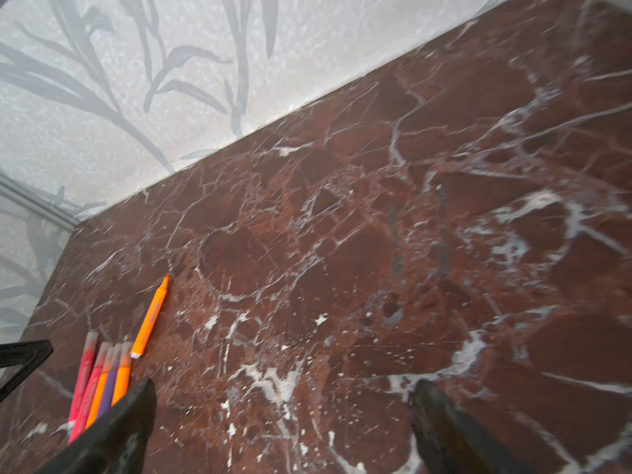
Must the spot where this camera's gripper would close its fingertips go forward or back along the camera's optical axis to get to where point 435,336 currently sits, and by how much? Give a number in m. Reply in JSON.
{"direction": "forward", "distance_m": 0.160}

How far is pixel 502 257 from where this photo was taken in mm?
268

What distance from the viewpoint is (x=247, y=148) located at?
0.52m

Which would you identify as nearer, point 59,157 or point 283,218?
point 283,218

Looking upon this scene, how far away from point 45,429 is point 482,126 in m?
0.73

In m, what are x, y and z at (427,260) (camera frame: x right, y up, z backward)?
(0.111, -0.023, -0.289)

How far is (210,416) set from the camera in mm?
283

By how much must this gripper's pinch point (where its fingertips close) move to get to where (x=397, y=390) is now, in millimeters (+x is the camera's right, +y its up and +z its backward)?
(82, -74, -148)

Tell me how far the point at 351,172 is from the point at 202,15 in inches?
13.88

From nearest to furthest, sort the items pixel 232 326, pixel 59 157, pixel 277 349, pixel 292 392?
pixel 292 392, pixel 277 349, pixel 232 326, pixel 59 157

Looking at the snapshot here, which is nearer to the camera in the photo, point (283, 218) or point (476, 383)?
point (476, 383)

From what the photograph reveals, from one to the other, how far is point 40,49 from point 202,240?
431mm

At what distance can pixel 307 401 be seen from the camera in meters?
0.26

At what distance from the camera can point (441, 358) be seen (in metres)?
0.24

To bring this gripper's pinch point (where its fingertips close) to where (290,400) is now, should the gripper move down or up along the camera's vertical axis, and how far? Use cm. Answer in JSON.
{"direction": "down", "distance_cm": 10.2}

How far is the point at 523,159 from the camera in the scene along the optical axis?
309 mm

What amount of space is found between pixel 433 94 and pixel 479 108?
2.71 inches

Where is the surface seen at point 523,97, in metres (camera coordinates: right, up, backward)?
(0.237, 0.151, -0.348)

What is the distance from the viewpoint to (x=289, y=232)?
0.37 metres

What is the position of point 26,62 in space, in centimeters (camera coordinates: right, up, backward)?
(-52.4, 29.8, -41.8)

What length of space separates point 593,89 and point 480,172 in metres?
0.13

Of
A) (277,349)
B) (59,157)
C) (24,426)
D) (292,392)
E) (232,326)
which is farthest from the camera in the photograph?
(59,157)

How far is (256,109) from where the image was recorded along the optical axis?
1.803 feet

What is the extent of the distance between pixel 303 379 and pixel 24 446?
0.48 meters

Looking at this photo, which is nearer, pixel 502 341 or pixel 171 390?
pixel 502 341

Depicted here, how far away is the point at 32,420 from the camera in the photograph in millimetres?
374

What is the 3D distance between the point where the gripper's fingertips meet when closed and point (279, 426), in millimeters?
206
